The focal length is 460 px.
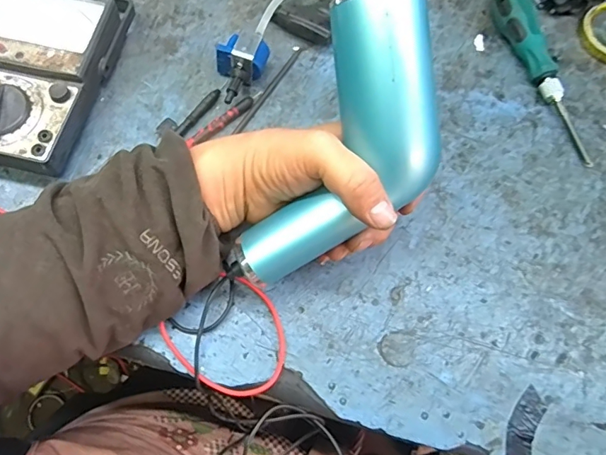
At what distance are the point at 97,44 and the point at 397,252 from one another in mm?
304

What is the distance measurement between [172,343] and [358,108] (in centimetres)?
21.1

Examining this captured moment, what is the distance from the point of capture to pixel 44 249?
269 millimetres

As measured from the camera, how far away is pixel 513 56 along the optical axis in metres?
0.458

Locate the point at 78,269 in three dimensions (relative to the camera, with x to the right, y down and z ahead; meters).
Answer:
(-0.139, 0.026, 0.270)

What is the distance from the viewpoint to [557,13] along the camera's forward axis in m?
0.477

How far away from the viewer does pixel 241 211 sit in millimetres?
329

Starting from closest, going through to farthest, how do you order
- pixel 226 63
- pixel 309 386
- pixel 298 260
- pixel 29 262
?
pixel 29 262
pixel 298 260
pixel 309 386
pixel 226 63

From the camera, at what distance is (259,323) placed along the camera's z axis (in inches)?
13.91

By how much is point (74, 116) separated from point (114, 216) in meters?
0.138

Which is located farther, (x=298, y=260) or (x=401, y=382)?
(x=401, y=382)

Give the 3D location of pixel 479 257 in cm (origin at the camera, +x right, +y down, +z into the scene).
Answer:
(13.5, 2.2, 39.1)

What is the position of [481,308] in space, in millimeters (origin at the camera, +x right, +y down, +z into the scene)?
(131, 60, 379)

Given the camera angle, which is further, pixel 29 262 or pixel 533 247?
pixel 533 247

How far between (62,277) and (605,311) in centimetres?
39.3

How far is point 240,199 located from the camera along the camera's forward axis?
32.0 cm

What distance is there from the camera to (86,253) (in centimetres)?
27.2

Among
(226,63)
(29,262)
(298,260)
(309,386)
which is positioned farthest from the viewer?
(226,63)

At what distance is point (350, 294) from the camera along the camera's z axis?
0.370m

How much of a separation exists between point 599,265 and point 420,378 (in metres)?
0.171

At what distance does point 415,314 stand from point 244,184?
0.166 metres

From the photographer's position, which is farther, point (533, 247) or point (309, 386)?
point (533, 247)

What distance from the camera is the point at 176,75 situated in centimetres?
41.5
